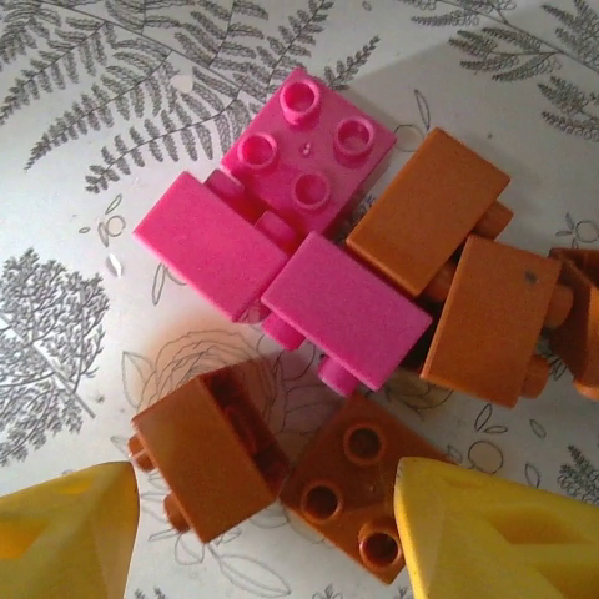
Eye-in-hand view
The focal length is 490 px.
Prompt: If I want a cropped picture showing the small orange-brown plastic brick at pixel (x=338, y=487) without the orange brick at pixel (x=441, y=199), should I cut from the left or right side?
Response: right

Prompt: To swap the orange brick at pixel (x=441, y=199) and the small orange-brown plastic brick at pixel (x=338, y=487), which way should someone at the camera slide the small orange-brown plastic brick at pixel (x=338, y=487), left or right?
Response: right

